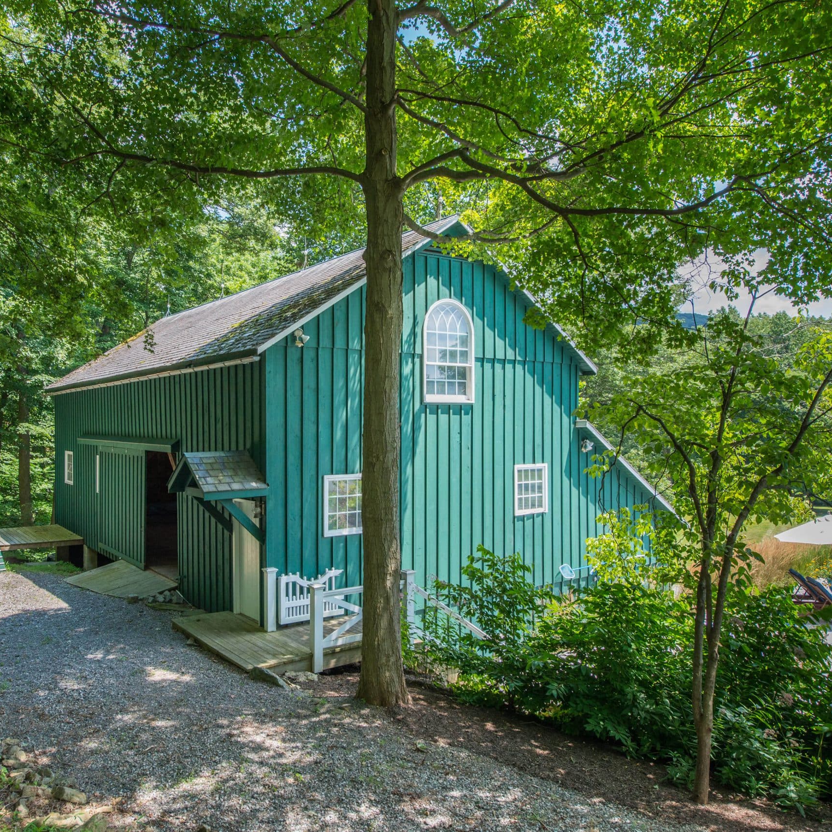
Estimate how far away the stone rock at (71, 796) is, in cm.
407.0
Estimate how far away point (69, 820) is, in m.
3.758
